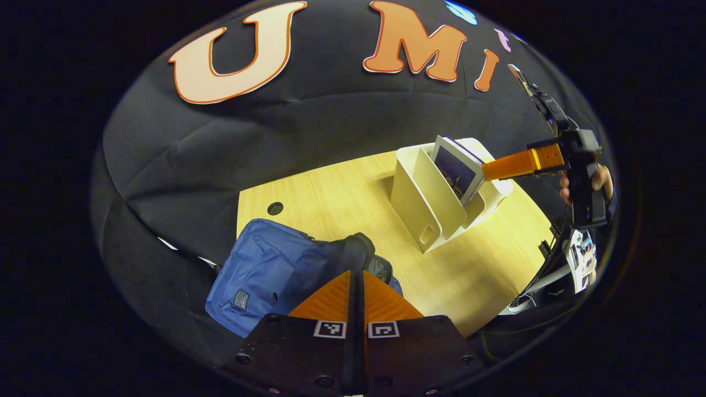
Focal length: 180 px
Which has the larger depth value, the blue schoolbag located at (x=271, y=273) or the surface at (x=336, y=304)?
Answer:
Probably the blue schoolbag located at (x=271, y=273).
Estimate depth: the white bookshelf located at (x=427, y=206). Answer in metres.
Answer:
It's 0.353m away.
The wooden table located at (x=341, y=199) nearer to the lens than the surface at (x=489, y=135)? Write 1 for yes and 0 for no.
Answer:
1
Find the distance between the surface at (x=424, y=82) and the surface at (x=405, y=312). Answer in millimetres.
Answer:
About 620mm.
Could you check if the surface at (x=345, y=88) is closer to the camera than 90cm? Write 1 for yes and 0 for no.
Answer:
1
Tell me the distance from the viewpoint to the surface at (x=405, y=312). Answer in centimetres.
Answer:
The surface at (x=405, y=312) sits about 8.0cm away.
